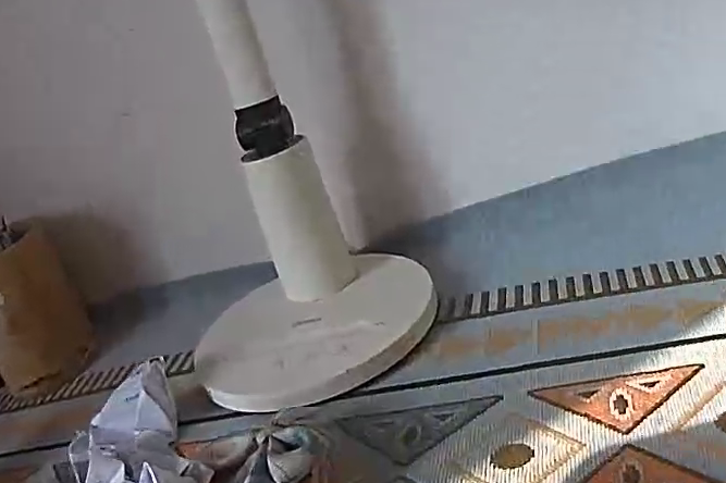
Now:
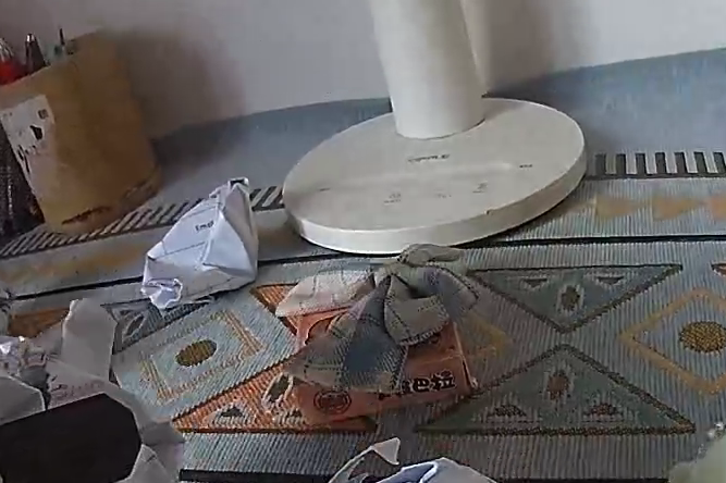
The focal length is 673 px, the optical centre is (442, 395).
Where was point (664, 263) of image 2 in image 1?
[488, 396]
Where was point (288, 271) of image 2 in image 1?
[201, 430]
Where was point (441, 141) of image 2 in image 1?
[315, 305]
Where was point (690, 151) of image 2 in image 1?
[528, 283]
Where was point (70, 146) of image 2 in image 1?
[19, 321]
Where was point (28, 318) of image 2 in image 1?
[1, 475]
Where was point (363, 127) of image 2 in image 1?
[255, 296]
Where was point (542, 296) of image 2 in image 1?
[388, 437]
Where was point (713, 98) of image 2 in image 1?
[553, 227]
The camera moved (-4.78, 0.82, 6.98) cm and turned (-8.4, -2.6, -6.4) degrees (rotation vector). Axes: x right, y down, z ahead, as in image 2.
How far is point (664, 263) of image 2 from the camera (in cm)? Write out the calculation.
Same point in image 1: (488, 396)
Lens distortion: too large to triangulate
Depth by eye ≈ 25.4 cm
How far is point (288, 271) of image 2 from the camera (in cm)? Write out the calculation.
Same point in image 1: (201, 430)
Lens distortion: too large to triangulate
Depth by eye ≈ 30.0 cm
